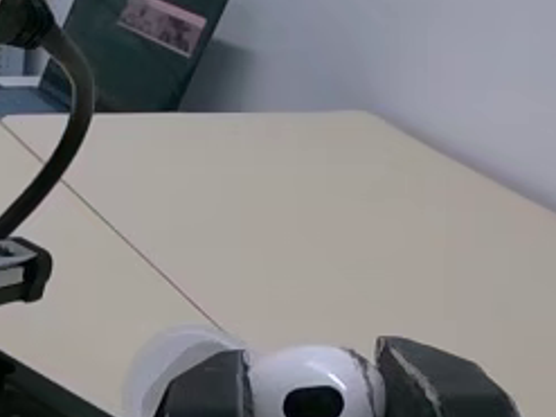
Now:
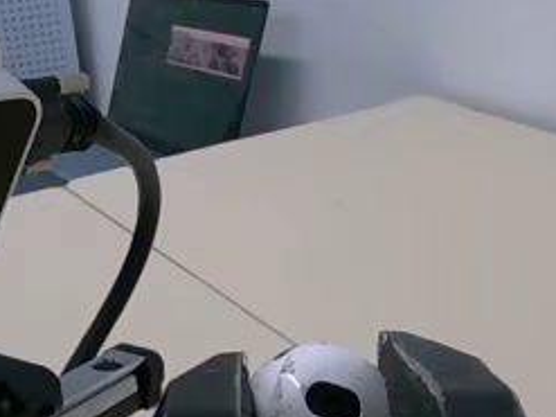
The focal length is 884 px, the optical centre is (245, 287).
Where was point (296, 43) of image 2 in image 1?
[250, 34]
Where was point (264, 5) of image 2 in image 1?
out of view
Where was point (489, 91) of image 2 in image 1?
[426, 120]
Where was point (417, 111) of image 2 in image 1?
[354, 124]
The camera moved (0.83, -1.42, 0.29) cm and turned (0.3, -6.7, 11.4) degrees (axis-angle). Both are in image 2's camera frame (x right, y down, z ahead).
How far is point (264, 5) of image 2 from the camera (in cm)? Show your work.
Same point in image 1: out of view, so can't triangulate
Depth ≈ 101.2 cm
